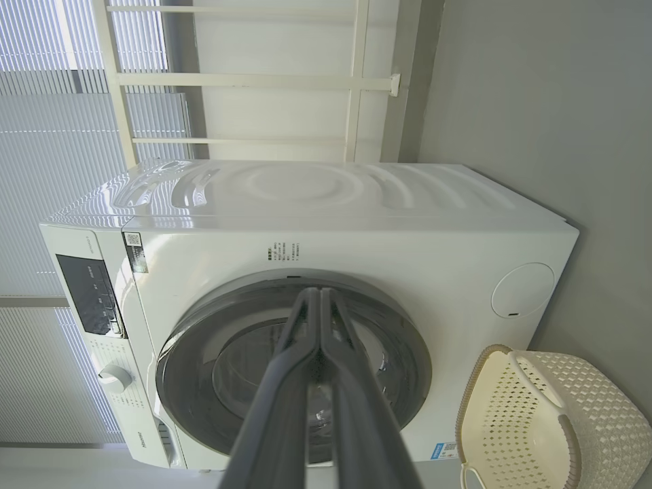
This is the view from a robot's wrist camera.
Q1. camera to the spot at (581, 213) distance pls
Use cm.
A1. 51.1 centimeters

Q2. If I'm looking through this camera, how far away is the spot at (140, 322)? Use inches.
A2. 20.1 inches

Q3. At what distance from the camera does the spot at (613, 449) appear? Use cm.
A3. 37.3 centimeters

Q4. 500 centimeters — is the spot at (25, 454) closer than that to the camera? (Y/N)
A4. Y

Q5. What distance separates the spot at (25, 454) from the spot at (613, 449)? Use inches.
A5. 109.9 inches

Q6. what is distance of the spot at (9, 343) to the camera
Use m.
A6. 1.491 meters

